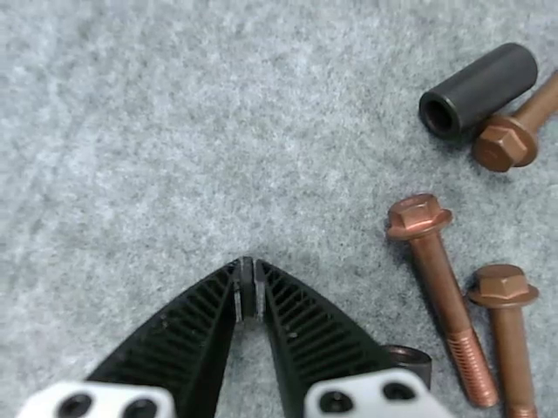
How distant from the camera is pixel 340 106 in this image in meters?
0.126

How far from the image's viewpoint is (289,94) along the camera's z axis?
124 millimetres

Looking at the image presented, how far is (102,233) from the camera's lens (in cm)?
11.7

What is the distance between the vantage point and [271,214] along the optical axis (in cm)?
12.4

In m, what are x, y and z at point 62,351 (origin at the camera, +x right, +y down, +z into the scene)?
(-0.060, 0.043, 0.116)

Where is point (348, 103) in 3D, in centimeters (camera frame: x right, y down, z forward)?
(2.5, -3.2, 12.7)

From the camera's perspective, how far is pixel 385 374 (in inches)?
3.05

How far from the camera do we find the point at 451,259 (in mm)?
131

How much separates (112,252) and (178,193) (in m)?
0.026

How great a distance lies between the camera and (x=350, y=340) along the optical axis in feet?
0.291

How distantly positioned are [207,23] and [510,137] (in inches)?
3.83

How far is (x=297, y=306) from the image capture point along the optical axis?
100mm

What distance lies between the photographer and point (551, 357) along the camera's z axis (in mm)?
137

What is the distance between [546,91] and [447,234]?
56 mm

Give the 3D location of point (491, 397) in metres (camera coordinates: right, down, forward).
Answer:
(0.069, 0.060, 0.123)

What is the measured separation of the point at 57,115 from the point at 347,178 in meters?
0.089

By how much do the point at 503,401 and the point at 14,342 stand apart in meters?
0.154

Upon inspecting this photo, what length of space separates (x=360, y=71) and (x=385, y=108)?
0.014 metres
